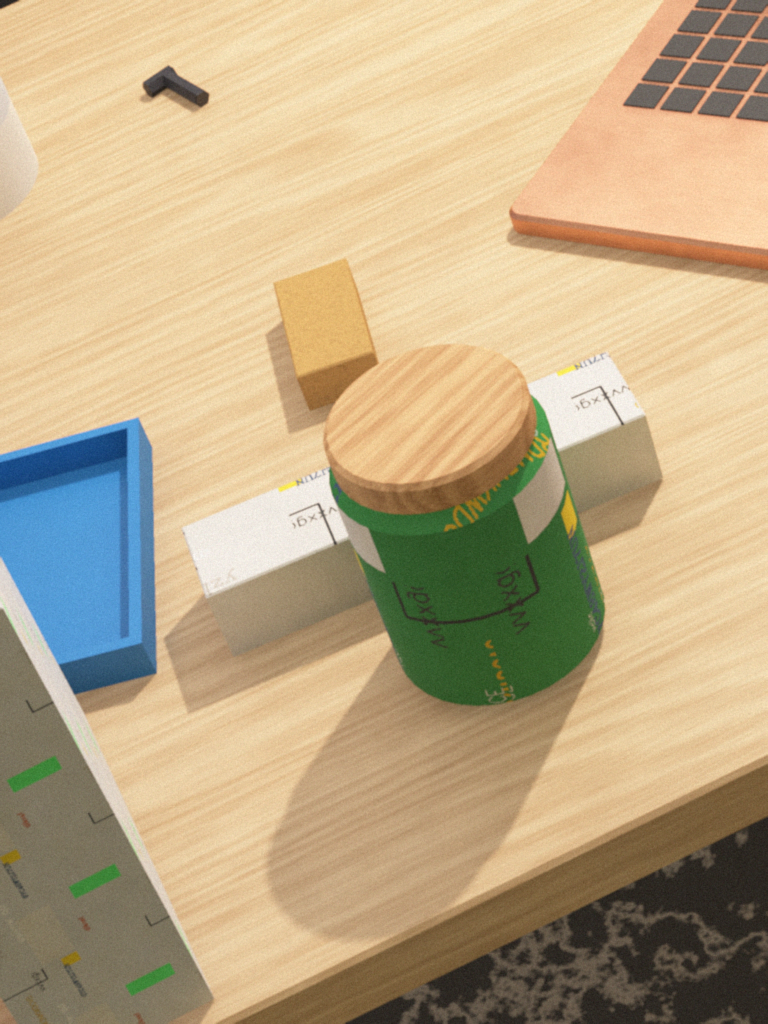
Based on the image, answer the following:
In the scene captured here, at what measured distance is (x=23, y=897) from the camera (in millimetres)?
841

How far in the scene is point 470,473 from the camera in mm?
887

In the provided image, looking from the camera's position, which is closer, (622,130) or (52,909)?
(52,909)

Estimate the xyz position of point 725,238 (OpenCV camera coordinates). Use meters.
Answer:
(0.144, -0.115, 1.103)

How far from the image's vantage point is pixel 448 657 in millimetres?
943

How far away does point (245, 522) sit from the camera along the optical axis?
1.022m

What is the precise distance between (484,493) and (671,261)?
26.1 cm

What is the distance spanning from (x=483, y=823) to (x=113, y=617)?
203 mm

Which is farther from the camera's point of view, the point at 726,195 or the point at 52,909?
the point at 726,195

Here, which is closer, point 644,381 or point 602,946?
point 644,381

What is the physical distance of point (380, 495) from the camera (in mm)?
895

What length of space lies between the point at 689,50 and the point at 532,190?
0.362ft

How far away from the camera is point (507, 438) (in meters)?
0.893

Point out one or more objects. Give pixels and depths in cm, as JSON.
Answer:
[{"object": "jar", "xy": [464, 524], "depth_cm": 89.6}]

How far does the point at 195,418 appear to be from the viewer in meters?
1.134

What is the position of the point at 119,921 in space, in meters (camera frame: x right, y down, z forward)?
(-0.087, 0.135, 0.863)

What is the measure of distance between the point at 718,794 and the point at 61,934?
0.233 metres

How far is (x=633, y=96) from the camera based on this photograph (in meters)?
1.192
